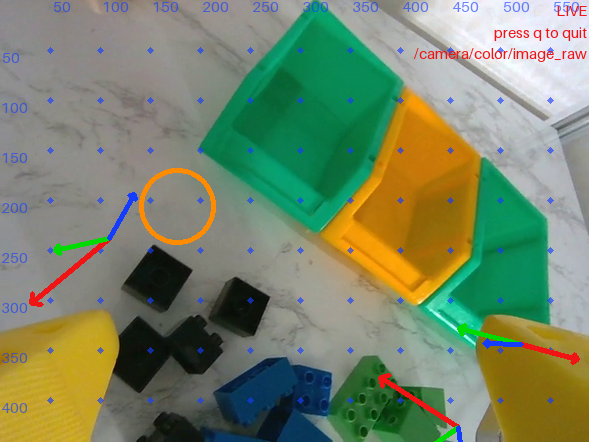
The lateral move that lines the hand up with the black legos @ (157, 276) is 9.3 centimetres left.
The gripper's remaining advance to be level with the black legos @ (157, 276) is 11.7 centimetres.
